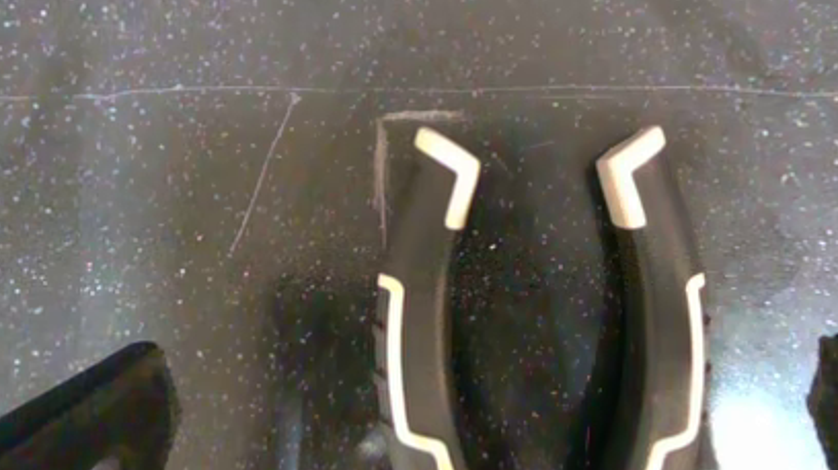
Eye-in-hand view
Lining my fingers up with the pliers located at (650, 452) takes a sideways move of 2.7 cm right.
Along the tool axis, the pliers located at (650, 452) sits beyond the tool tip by 0.5 cm.
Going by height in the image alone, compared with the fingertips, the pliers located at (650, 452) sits lower.
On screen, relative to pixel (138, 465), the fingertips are higher.
